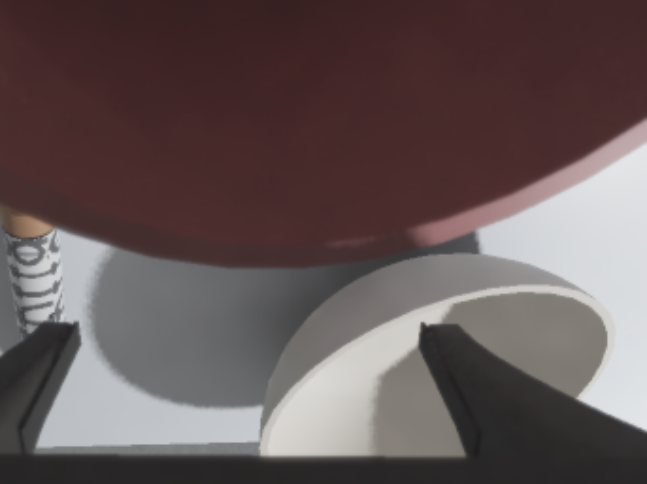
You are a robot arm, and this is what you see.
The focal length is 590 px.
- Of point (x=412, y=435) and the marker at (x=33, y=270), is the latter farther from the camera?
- No
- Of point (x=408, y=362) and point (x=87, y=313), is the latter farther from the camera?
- No
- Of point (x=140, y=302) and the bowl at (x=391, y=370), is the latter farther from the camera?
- Yes
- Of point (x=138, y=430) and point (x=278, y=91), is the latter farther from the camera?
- No
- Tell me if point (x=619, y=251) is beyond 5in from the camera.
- Yes
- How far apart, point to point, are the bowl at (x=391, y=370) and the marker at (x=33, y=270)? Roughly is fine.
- 7in
